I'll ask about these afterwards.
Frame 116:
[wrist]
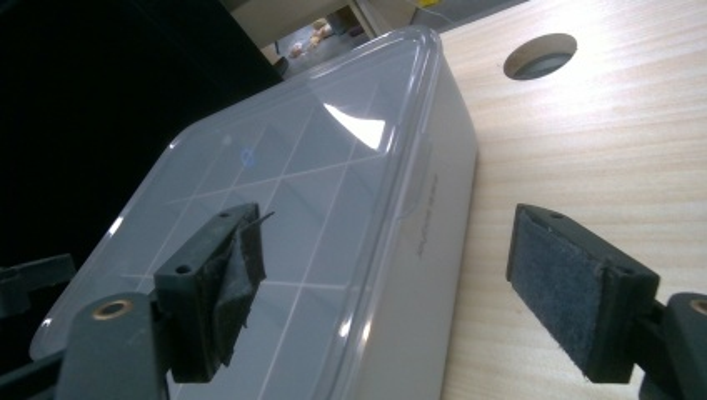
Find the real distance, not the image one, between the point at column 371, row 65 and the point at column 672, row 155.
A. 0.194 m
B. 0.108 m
A
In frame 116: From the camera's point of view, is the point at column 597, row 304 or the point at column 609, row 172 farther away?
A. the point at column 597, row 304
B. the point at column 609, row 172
B
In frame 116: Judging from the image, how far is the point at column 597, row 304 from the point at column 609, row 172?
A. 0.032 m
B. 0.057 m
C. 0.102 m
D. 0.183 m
D
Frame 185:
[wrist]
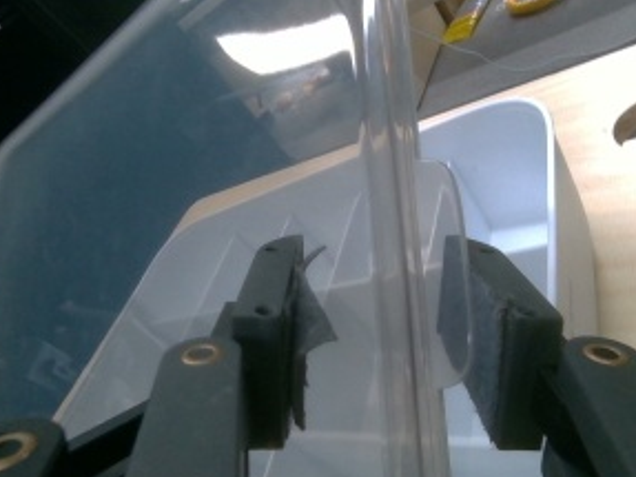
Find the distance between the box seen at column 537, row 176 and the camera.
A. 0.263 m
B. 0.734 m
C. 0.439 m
A
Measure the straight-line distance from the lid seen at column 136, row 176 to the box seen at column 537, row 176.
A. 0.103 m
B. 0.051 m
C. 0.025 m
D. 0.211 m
D
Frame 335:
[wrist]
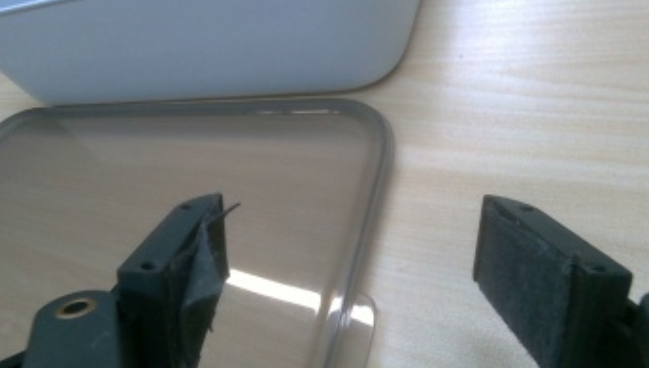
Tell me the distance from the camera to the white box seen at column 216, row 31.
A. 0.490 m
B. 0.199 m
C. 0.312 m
B
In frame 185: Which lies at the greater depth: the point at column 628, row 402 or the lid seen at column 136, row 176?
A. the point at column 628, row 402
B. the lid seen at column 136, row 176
B
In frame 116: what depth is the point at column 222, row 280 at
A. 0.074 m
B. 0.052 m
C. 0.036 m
A
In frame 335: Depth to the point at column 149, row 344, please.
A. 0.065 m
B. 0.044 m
A
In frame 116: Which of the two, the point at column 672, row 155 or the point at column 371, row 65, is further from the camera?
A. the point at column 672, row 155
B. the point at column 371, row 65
B
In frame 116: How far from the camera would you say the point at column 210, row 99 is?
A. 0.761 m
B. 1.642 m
A
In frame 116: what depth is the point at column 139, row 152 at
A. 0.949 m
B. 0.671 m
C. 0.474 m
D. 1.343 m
B
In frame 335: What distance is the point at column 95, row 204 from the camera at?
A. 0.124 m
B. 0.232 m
B
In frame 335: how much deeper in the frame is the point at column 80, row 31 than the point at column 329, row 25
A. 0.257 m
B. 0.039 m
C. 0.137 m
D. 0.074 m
B
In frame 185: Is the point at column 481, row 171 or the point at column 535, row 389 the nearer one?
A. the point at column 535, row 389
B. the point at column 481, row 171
A
